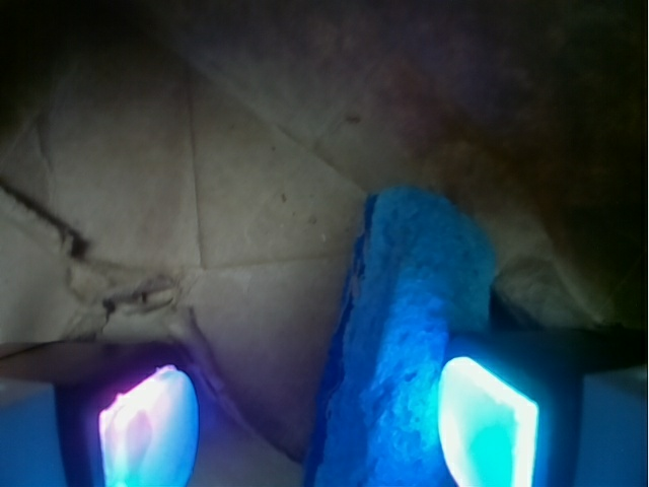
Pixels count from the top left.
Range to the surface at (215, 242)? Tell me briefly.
The camera sees the surface at (215, 242) at a depth of 76 millimetres.
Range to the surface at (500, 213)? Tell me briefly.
The camera sees the surface at (500, 213) at a depth of 76 millimetres.
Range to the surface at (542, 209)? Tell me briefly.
The camera sees the surface at (542, 209) at a depth of 71 millimetres.
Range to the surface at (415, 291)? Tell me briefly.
The camera sees the surface at (415, 291) at a depth of 73 millimetres.
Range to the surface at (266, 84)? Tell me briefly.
The camera sees the surface at (266, 84) at a depth of 81 millimetres.
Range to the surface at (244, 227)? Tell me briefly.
The camera sees the surface at (244, 227) at a depth of 78 millimetres.
